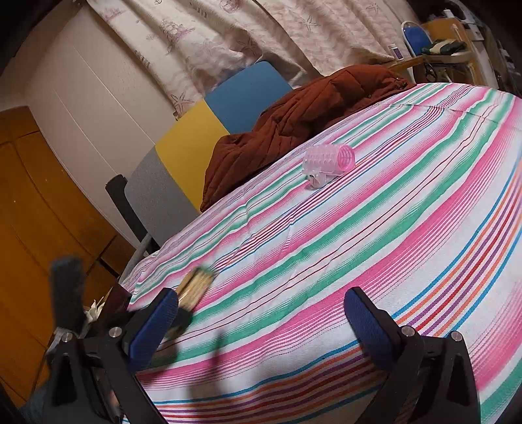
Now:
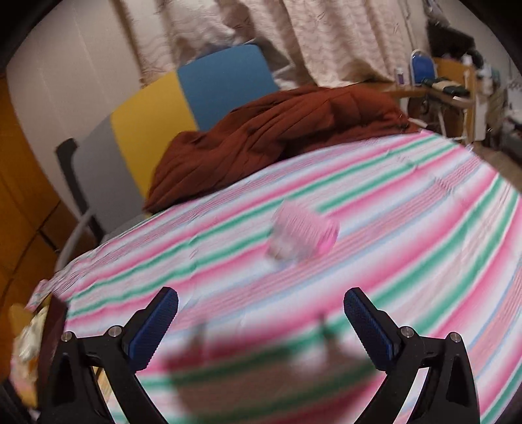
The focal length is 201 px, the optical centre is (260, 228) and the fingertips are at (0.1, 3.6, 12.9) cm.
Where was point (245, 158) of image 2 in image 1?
[279, 140]
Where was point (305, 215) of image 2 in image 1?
[325, 148]
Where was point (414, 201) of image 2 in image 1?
[414, 124]
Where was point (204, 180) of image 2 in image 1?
[249, 162]
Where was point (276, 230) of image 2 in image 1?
[307, 168]
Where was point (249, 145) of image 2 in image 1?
[279, 130]
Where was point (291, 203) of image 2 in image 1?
[314, 147]
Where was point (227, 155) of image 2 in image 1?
[263, 139]
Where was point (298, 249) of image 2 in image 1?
[325, 171]
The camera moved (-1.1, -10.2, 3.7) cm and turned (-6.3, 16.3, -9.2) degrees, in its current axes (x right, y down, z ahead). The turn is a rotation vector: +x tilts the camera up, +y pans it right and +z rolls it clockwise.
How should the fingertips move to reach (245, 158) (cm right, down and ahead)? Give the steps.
In image 1: (279, 140)
Lens distortion: too large to triangulate
Estimated depth ~ 31.8 cm
Right of the camera ~ -2.4 cm
Down from the camera ~ -11.7 cm
From the fingertips = (right, down, depth) - fingertips = (-2.4, -11.7, 31.8) - (0.1, 3.6, 12.9) = (-2.5, -15.3, 18.9) cm
Would the fingertips close on that exact spot? no
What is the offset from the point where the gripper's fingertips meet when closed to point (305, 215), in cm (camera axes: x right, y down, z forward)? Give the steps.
In image 1: (325, 148)
Lens distortion: too large to triangulate
Estimated depth ~ 19.1 cm
Right of the camera = (x - centre x) * depth / focal length = (305 - 260) * 19.1 / 201 = 4.3 cm
Down from the camera = (y - centre y) * depth / focal length = (215 - 228) * 19.1 / 201 = -1.2 cm
From the fingertips = (right, down, depth) - fingertips = (4.3, -1.2, 19.1) - (0.1, 3.6, 12.9) = (4.2, -4.8, 6.2) cm
Would the fingertips close on that exact spot? no
